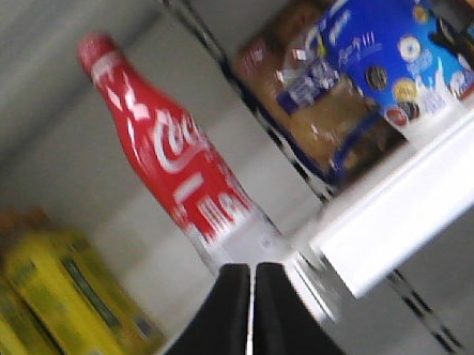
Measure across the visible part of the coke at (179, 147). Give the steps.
True size: about 5.2 cm
Edge pixels: (139, 178), (202, 131)
Size in pixels = sqrt((202 - 139)^2 + (178 - 131)^2) = 79 px
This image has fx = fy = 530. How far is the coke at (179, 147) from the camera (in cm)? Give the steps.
Depth = focal length * true size / size in pixels = 530 * 5.2 / 79 = 34.9 cm
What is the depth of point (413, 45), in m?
0.355
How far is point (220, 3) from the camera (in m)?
0.640
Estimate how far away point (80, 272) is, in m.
0.584
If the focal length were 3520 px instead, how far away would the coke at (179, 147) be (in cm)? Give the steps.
Depth = focal length * true size / size in pixels = 3520 * 5.2 / 79 = 231.7 cm
